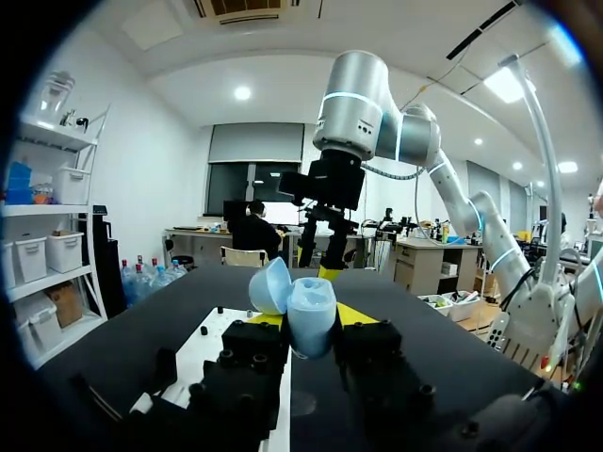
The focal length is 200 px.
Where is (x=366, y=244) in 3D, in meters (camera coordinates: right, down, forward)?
(0.733, 0.191, 2.560)

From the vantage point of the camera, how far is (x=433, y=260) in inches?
62.93

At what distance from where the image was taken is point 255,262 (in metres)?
1.682

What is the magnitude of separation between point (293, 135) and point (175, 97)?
190.5cm

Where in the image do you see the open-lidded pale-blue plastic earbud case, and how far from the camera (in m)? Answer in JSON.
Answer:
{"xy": [311, 315], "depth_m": 0.090}

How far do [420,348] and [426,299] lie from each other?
5.059ft

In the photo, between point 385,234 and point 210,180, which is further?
point 210,180

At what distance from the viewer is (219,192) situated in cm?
291.3

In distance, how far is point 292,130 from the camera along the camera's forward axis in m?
2.809

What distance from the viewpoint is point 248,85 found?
181.1cm

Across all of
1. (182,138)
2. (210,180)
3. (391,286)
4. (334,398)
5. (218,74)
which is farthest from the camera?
(210,180)

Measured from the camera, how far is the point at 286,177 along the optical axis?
9.65 inches

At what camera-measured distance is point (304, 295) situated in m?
0.102

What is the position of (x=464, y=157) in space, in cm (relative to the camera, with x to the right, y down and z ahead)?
(305.0, -143.0, 285.1)

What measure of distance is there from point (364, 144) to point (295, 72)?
6.918 ft

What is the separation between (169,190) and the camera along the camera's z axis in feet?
7.315

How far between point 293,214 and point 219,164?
1.607 metres

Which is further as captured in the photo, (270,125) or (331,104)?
(270,125)
